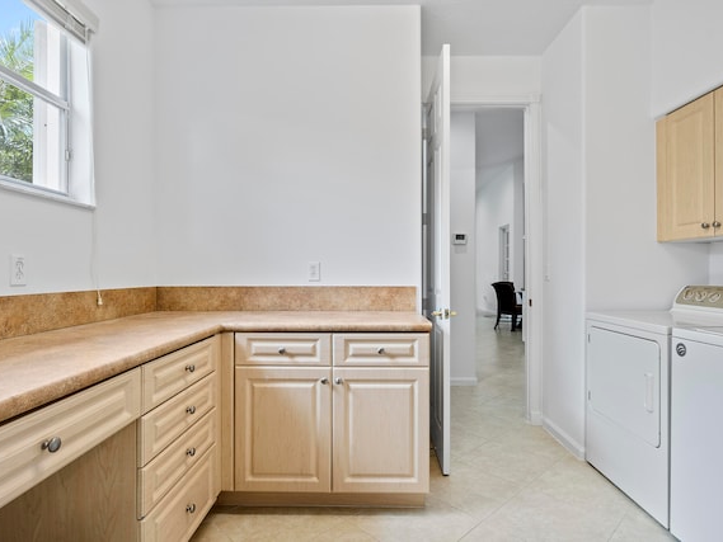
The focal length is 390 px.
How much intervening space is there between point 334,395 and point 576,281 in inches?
65.8

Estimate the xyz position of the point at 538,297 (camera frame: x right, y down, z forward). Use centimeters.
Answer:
(133, 20, 291)

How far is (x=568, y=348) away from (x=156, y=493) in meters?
2.37

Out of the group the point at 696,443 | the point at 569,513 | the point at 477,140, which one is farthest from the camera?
the point at 477,140

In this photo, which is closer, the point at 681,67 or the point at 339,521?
the point at 339,521

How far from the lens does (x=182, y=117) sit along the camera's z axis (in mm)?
2437

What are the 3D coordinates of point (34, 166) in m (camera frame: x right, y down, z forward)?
(-1.39, -0.44, 1.69)

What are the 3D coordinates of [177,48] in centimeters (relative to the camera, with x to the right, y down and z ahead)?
(-114, -137, 244)

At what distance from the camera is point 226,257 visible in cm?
242

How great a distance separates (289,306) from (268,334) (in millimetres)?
550

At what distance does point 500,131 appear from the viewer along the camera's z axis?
5.70m

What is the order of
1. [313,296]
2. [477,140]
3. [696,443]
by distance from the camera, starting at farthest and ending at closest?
[477,140] → [313,296] → [696,443]

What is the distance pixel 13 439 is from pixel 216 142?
198 cm

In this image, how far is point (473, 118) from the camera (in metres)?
3.98

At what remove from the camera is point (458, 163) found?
4.05 metres

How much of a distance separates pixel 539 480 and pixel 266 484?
1.46 meters

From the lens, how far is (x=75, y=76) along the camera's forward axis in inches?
74.1

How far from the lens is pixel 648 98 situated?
236cm

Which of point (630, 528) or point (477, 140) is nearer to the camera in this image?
point (630, 528)

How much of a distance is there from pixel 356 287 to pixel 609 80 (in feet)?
6.58

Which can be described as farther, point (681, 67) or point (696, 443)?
point (681, 67)

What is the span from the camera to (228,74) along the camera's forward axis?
95.4 inches

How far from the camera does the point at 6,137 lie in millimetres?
1534
